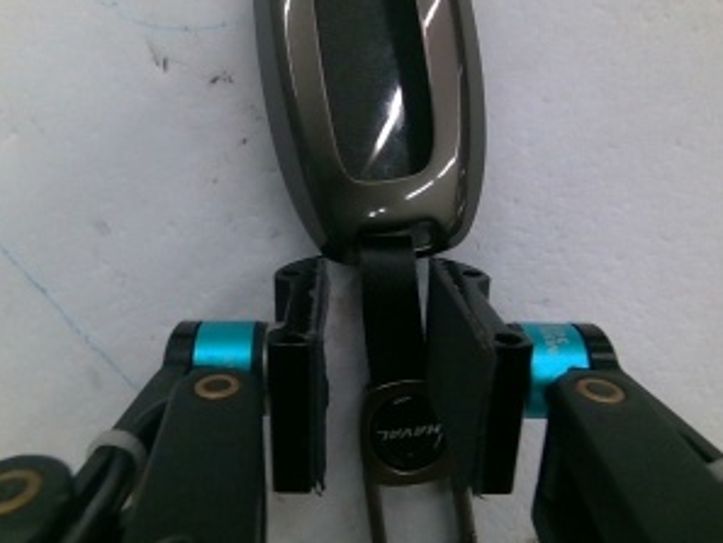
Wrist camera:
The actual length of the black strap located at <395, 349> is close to 2.5 centimetres.
